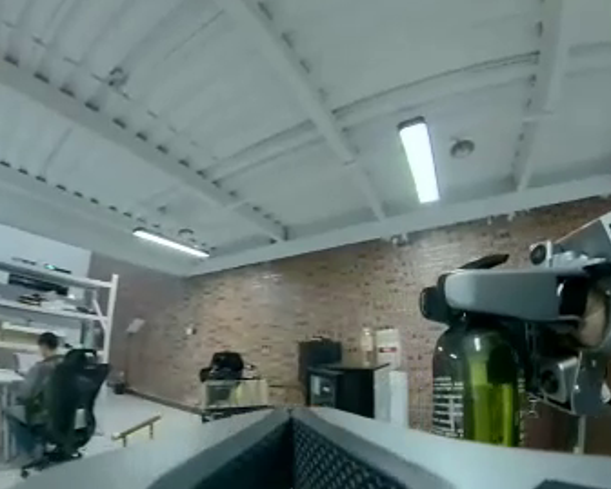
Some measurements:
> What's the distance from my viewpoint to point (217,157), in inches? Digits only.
127.3
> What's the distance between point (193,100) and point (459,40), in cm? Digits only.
241.4
